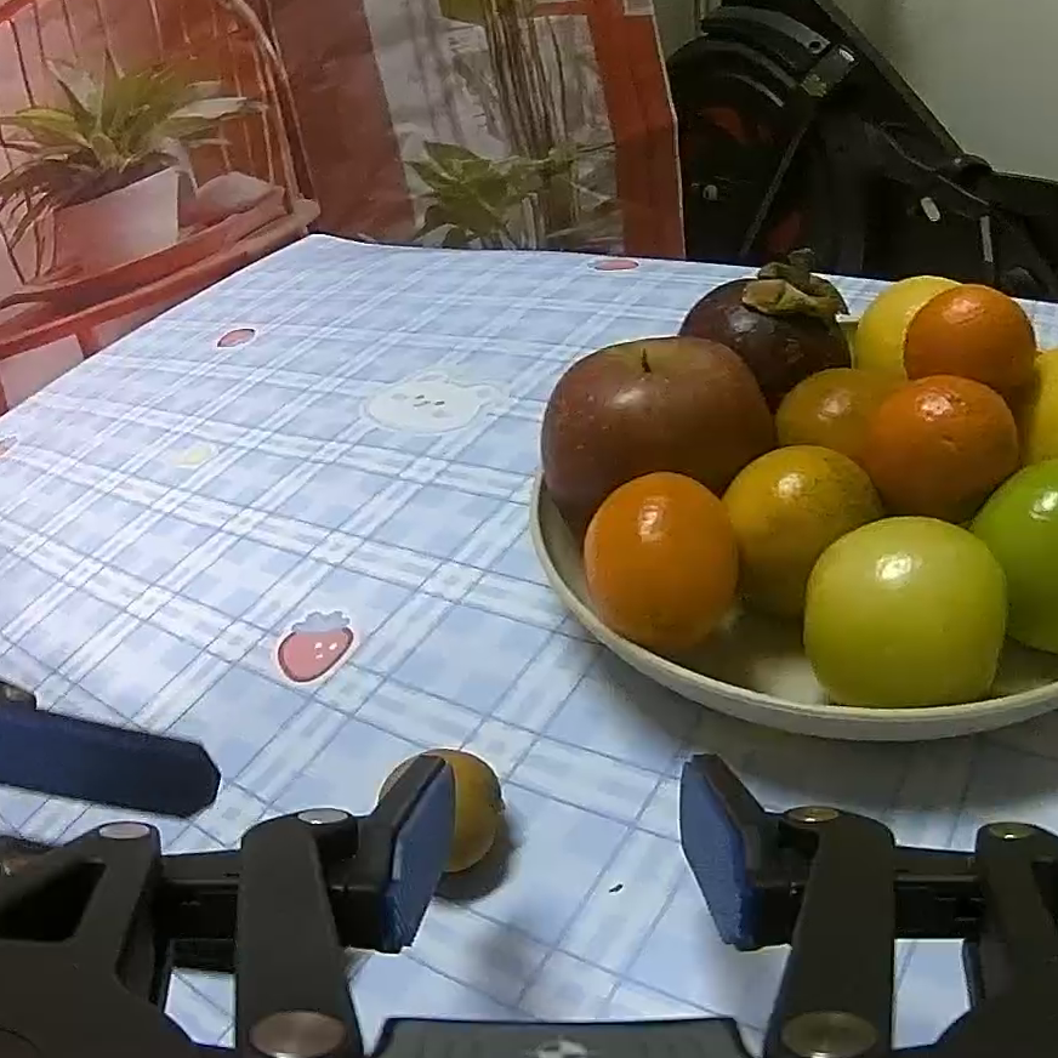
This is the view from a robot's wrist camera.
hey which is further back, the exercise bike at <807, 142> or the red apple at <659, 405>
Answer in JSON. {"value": "exercise bike"}
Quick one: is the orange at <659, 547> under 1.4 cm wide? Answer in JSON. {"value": false}
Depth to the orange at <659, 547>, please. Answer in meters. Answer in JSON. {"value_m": 0.197}
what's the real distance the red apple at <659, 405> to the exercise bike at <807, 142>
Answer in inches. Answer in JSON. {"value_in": 38.3}
